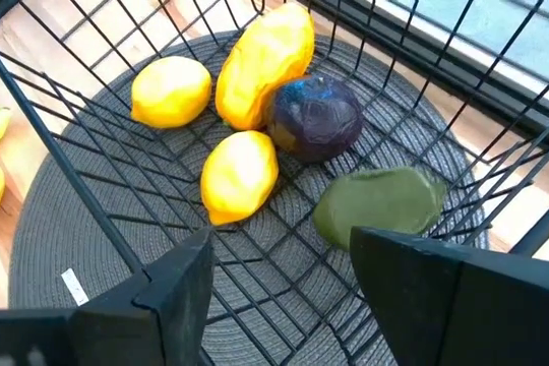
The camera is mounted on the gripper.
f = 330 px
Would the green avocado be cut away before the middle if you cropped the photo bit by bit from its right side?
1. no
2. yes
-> 2
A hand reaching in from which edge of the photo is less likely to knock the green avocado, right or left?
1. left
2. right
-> 1
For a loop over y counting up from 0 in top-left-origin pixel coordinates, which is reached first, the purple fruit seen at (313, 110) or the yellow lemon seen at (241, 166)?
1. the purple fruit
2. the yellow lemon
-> 1
